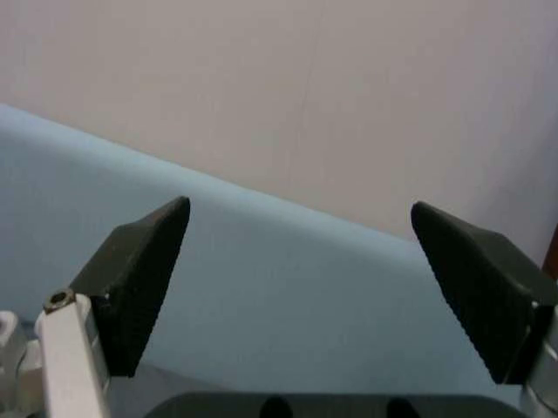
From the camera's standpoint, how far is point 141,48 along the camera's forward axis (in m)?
0.60

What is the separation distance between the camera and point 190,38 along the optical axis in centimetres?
60.0

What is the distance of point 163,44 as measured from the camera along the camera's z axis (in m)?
0.60

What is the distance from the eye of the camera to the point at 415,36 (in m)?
0.60
